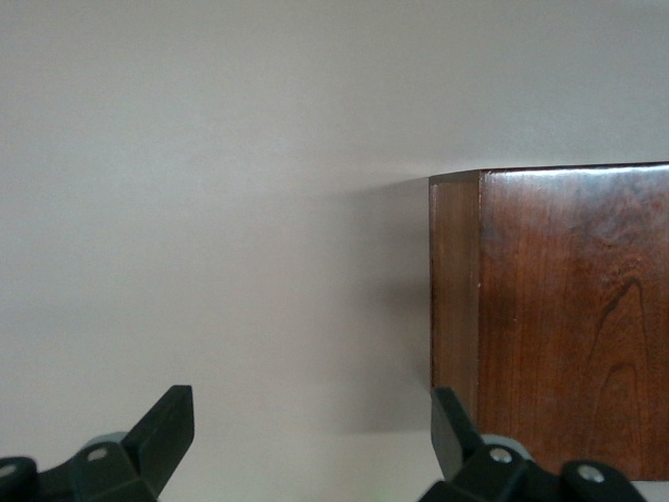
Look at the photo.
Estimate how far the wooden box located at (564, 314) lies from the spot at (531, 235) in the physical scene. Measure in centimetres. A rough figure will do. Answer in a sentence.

A straight line from the spot at (531, 235) to the wooden box located at (564, 314) would be 9 cm long.

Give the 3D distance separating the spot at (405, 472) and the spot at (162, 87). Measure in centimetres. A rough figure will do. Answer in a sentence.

The direct distance between the spot at (405, 472) and the spot at (162, 87) works out to 71 cm.

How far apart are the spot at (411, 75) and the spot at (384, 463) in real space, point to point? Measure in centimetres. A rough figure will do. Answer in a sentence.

From the spot at (411, 75) to the spot at (384, 463) it is 61 cm.

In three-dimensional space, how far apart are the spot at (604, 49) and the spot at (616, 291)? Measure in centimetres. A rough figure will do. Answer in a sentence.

A straight line from the spot at (604, 49) to the spot at (616, 291) would be 38 cm long.

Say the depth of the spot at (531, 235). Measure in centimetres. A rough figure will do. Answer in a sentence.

The spot at (531, 235) lies at roughly 39 cm from the camera.

